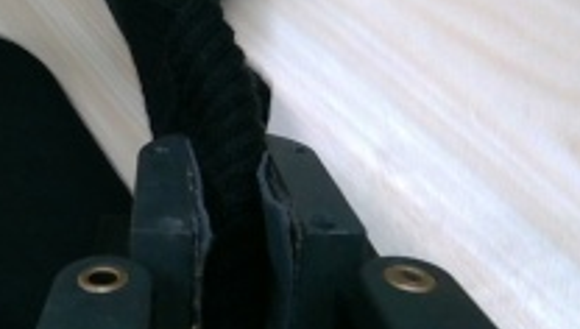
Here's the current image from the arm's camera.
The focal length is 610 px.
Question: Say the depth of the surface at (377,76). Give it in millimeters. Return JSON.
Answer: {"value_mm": 235}

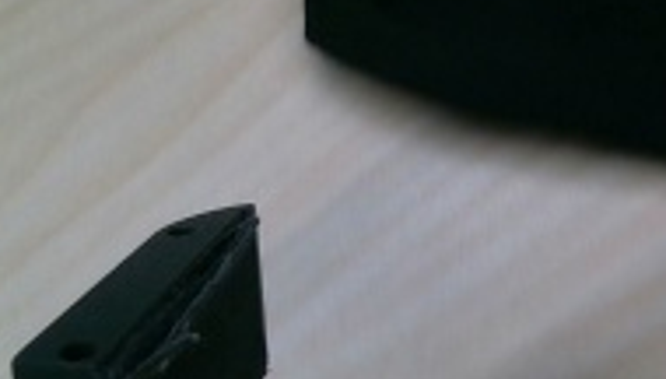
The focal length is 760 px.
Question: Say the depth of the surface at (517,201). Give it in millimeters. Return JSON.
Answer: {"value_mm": 159}

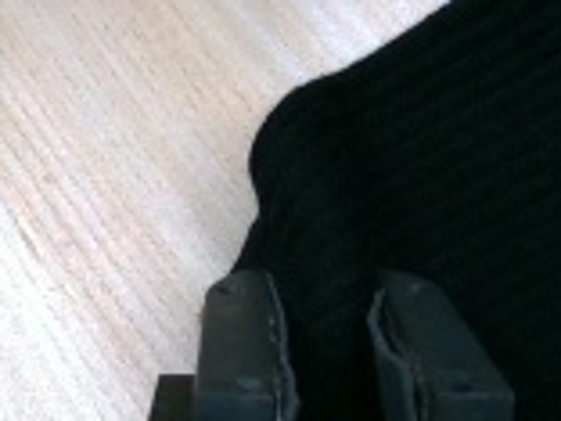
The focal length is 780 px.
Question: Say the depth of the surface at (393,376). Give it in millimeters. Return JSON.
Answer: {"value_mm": 79}

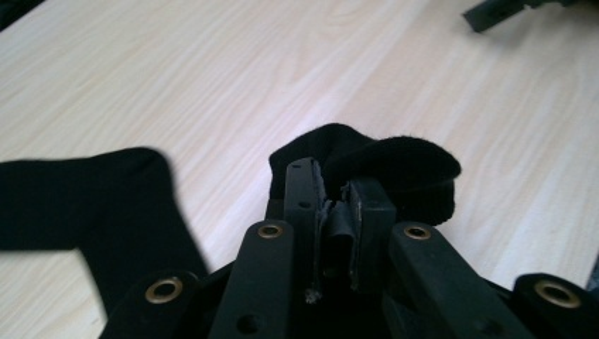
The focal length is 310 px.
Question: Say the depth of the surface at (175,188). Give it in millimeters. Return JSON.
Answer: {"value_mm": 244}

